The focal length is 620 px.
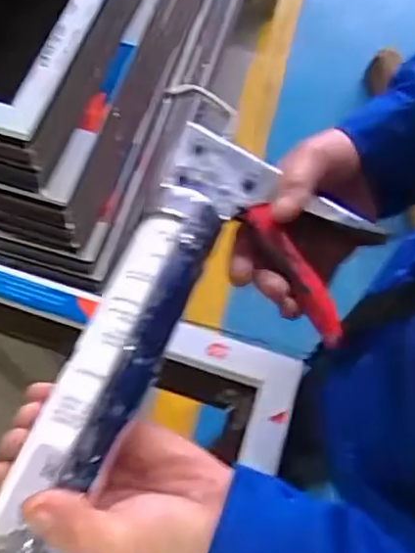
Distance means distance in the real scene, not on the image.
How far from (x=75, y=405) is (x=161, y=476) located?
6.5 cm

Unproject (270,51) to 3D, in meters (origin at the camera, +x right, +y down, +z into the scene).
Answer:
(0.183, -0.666, 1.832)

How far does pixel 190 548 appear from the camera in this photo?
0.323 meters

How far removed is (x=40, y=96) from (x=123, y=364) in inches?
15.73

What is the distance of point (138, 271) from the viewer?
0.368 metres

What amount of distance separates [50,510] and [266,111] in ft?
5.670

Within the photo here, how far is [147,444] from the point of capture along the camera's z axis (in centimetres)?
35.9

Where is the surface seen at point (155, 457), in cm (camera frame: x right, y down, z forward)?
(-3.0, 10.2, 35.4)

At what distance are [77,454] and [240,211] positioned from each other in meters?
0.194

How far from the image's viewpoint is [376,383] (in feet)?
1.761

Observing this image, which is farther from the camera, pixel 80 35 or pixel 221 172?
pixel 80 35

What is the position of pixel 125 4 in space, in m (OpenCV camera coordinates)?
(-0.119, -0.395, 0.882)

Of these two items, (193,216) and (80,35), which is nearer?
(193,216)

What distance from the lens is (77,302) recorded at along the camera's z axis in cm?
57.0

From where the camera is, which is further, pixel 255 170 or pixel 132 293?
pixel 255 170

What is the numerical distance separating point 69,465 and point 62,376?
50mm

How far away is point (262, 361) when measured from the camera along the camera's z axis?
555 millimetres

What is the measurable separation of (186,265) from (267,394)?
201 mm

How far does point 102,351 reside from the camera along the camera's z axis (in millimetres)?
343

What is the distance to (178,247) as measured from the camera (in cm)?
37.9

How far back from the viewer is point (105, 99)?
2.556 ft

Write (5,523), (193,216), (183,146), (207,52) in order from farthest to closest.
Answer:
1. (207,52)
2. (183,146)
3. (193,216)
4. (5,523)

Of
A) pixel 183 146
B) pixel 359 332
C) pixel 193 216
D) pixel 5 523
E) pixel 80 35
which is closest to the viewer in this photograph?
pixel 5 523
